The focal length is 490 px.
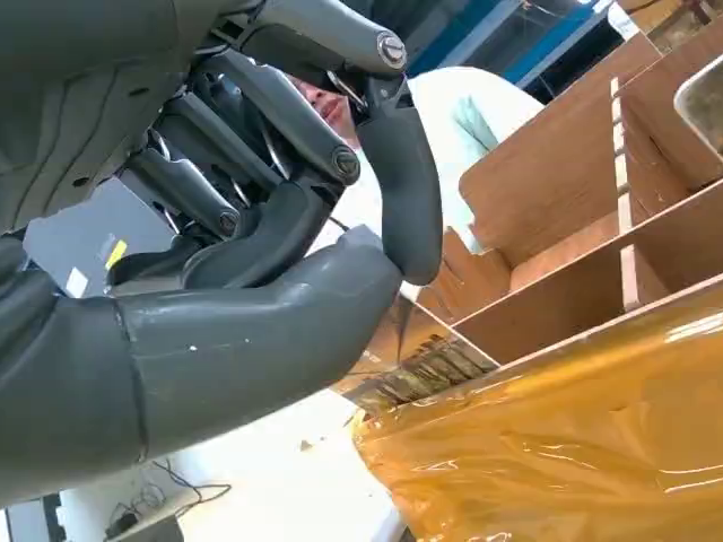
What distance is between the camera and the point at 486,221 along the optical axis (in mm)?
263

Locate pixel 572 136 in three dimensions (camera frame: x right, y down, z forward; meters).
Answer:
(0.100, -0.064, 0.227)

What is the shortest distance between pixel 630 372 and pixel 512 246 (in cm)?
16.8

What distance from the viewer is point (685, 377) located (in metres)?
0.091

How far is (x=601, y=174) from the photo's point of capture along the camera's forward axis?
22.6cm

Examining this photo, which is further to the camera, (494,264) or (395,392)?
(494,264)

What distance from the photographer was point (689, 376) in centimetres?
9.0

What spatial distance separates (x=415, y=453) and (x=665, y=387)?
69 millimetres

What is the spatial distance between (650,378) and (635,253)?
36 millimetres

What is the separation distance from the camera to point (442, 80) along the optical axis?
849 mm

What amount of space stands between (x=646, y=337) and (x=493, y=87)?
80.4 cm

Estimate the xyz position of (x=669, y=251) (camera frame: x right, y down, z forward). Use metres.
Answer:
(0.076, -0.005, 0.117)

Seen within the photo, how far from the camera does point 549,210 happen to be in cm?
24.3

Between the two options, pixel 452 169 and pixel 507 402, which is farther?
pixel 452 169

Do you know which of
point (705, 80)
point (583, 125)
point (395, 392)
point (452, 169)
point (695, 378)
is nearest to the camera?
point (705, 80)

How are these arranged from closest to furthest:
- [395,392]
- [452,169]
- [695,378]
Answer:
1. [695,378]
2. [395,392]
3. [452,169]

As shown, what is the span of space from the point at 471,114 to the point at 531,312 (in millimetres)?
727

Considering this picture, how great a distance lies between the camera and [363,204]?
597 mm

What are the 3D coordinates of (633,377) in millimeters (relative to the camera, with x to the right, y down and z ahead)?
(55, 22, 96)

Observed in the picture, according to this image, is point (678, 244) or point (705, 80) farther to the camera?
point (678, 244)

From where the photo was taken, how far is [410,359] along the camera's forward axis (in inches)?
5.18

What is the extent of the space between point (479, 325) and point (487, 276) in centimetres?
9.5

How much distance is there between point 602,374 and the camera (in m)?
0.099
